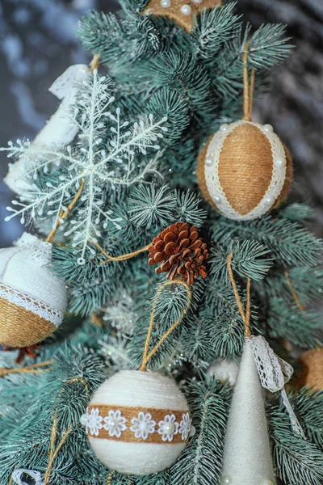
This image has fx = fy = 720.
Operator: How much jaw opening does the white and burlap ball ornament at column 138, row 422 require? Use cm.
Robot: 7.6 cm wide.
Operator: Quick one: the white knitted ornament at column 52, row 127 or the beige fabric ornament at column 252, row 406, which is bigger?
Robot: The beige fabric ornament is physically larger.
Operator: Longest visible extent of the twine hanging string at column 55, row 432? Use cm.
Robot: I'd put the twine hanging string at column 55, row 432 at 9.0 cm.
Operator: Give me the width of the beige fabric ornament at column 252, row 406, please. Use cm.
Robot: About 4.7 cm, judging by the image.
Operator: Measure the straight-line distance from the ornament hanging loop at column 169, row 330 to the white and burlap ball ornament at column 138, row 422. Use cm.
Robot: Looks like 8.4 cm.
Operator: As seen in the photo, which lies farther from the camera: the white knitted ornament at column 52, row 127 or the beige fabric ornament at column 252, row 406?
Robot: That's the white knitted ornament.
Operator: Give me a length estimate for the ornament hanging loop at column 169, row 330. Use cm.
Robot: close to 7.7 cm
